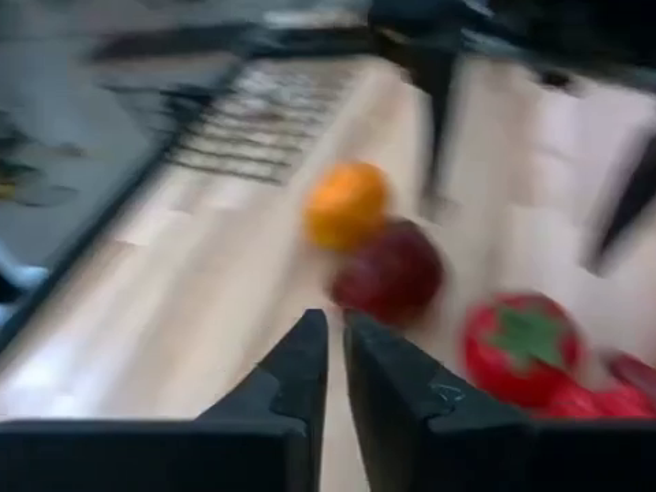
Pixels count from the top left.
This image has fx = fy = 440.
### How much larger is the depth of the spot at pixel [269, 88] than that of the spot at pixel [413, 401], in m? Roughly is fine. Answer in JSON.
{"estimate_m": 0.58}

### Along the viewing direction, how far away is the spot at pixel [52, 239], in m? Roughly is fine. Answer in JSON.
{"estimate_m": 1.91}

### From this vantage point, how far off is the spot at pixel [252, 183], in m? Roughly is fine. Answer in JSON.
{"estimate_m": 0.50}

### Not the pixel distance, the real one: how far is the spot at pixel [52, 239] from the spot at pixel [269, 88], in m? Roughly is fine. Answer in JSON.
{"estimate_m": 1.74}

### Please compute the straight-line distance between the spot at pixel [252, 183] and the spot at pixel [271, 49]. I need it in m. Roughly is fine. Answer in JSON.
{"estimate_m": 0.31}

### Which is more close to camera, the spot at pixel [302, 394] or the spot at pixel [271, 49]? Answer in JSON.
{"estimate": "spot at pixel [302, 394]"}

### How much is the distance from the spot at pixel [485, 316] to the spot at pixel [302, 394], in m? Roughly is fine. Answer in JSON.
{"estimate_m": 0.23}

